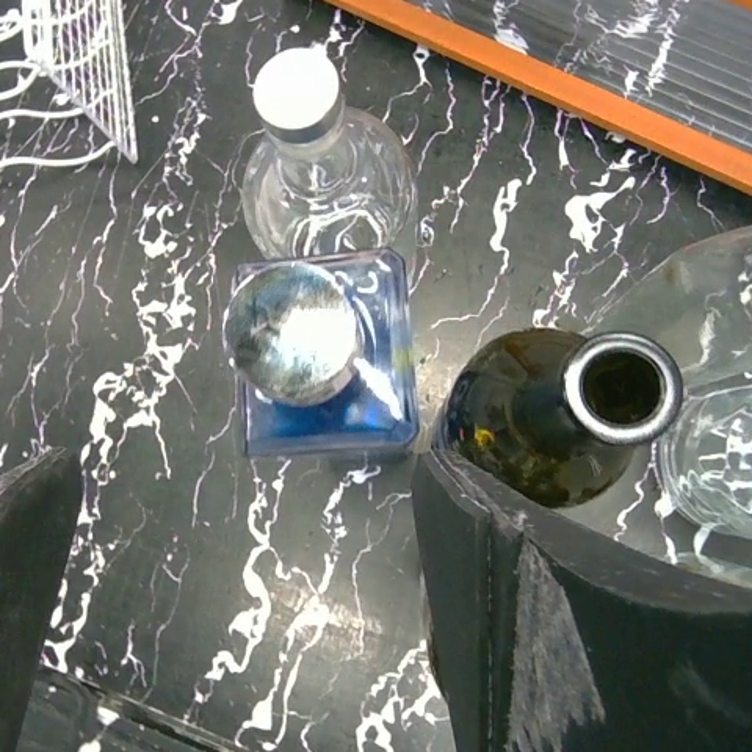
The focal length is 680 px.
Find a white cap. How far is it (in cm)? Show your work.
Pixel: (298, 91)
Endpoints: (292, 49), (300, 141)
Size in the image = √((300 - 292)² + (141 - 49)²) = 92 px
Actual size ≈ 3.5 cm
Depth = focal length · actual size / size in the image = 680 · 3.5 / 92 = 25.9 cm
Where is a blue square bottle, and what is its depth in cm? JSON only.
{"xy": [325, 353], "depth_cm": 16.3}
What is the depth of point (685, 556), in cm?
42.4
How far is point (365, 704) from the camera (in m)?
0.45
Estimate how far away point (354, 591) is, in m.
0.46
